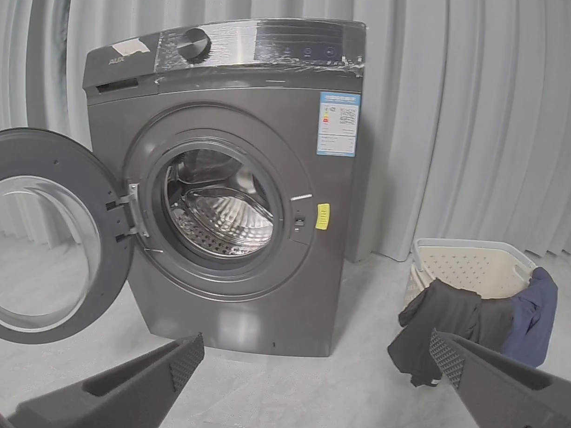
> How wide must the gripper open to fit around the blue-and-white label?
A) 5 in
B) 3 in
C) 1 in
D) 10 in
B
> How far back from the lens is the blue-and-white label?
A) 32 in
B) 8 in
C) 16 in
C
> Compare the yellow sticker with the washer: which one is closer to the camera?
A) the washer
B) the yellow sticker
B
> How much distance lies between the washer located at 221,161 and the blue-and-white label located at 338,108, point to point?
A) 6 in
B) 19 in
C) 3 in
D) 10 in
B
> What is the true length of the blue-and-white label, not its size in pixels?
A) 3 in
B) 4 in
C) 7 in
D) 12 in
B
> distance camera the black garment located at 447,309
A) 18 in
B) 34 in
A
